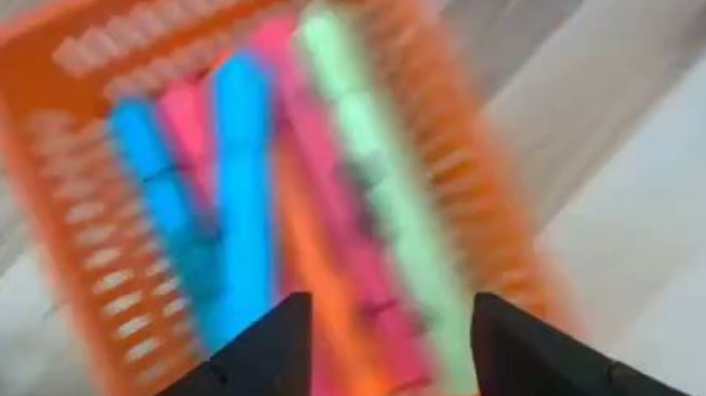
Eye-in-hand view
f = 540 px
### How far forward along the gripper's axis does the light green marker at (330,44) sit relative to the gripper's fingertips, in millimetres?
About 54 mm along the axis.

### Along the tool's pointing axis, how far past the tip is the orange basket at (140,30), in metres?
Around 0.070 m forward.

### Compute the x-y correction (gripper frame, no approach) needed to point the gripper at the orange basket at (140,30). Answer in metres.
Move the gripper 0.070 m left and 0.056 m up.

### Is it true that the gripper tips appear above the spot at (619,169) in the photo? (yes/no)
No.

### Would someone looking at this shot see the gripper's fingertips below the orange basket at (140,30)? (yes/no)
Yes.

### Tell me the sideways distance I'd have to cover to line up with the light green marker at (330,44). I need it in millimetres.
Roughly 15 mm left.

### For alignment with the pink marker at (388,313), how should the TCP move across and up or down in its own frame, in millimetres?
The in-plane displacement from the gripper axis to the pink marker at (388,313) amounts to 2 mm right and 22 mm down.

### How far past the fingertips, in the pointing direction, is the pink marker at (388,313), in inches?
1.7 in.

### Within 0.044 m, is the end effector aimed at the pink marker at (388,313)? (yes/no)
yes

